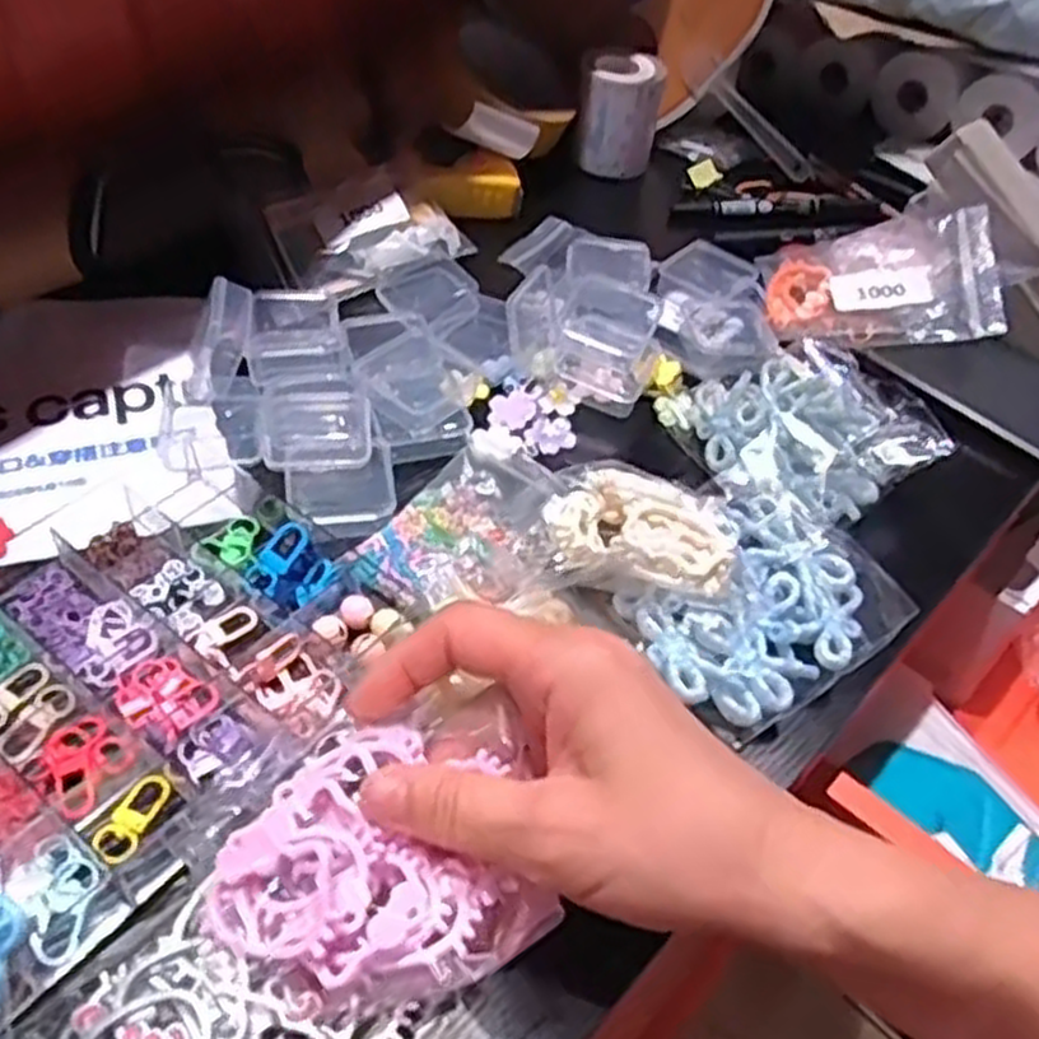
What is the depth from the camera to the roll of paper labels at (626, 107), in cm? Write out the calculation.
Opposite edges: (625, 51), (611, 180)
Real span parallel to the image plane ≈ 8.4 cm
Span in pixels = √((625 − 611)² + (180 − 51)²) = 130 px
Focal length ≈ 980 px
Distance = focal length × real span / span in pixels = 980 × 8.4 / 130 = 63.3 cm
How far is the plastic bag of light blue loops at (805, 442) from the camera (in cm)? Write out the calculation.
Opposite edges: (656, 407), (953, 449)
Real span parallel to the image plane ≈ 14.3 cm
Span in pixels = √((953 − 656)² + (449 − 407)²) = 300 px
Distance = focal length × real span / span in pixels = 980 × 14.3 / 300 = 46.7 cm
